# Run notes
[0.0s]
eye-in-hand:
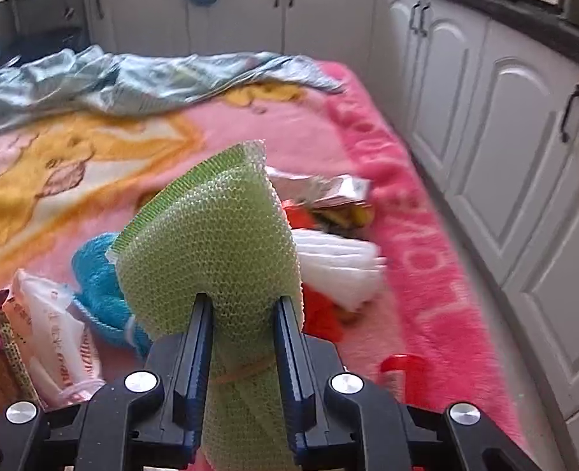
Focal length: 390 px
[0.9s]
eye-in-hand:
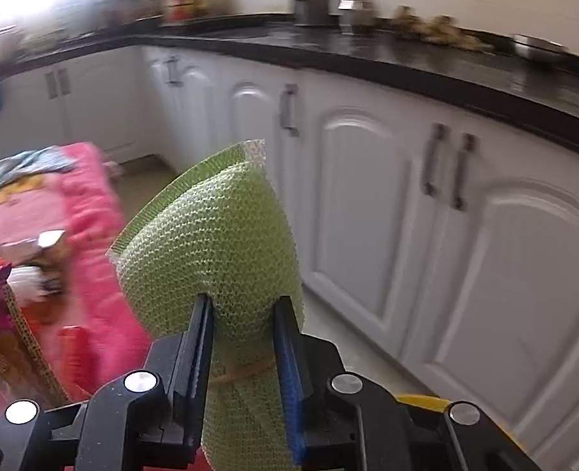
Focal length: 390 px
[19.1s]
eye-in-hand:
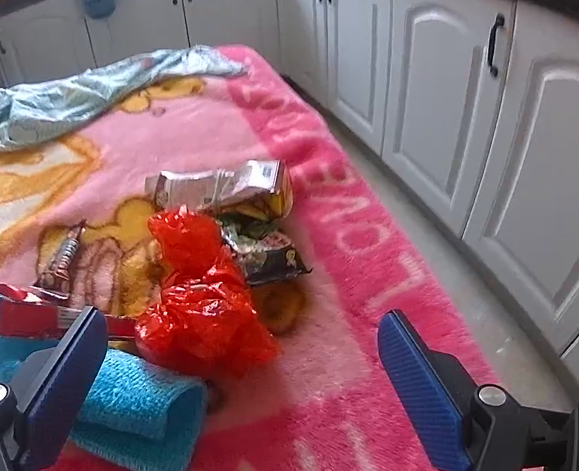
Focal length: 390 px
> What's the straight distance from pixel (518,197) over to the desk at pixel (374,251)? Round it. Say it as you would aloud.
sixty-one centimetres
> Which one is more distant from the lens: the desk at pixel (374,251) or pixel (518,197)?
pixel (518,197)
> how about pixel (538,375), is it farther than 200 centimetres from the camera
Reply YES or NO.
NO
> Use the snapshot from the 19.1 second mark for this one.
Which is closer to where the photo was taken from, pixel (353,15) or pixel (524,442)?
pixel (524,442)
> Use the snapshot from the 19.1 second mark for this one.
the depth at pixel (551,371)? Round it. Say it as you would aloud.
seventy-three centimetres
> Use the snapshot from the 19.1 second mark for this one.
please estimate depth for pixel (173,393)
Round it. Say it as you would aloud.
seventeen centimetres
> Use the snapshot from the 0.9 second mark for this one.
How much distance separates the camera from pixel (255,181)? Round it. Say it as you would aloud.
twelve centimetres
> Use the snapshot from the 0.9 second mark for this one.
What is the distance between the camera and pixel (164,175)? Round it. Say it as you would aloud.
one hundred ninety centimetres
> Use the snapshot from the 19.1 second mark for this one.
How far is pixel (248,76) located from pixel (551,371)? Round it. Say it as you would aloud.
ninety centimetres
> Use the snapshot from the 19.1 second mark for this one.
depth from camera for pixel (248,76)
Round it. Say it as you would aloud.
fifty-four centimetres
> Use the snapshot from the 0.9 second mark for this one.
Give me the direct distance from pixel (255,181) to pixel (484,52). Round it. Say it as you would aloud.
ninety-seven centimetres
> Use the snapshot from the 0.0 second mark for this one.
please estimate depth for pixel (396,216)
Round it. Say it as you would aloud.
thirty-seven centimetres
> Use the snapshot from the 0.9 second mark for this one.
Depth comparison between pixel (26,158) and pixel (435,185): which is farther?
pixel (26,158)
